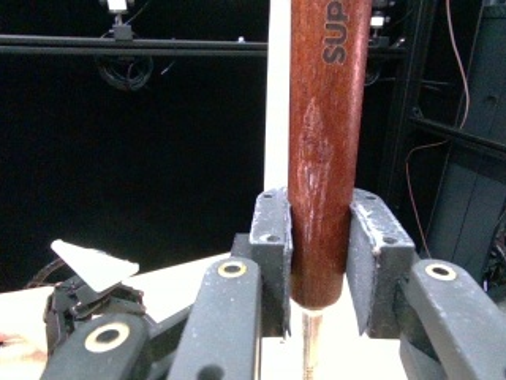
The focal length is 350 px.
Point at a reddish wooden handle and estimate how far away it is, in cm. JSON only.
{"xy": [331, 21], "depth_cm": 7.7}
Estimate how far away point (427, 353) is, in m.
0.070
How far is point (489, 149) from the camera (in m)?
1.150
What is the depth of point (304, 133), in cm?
8.6
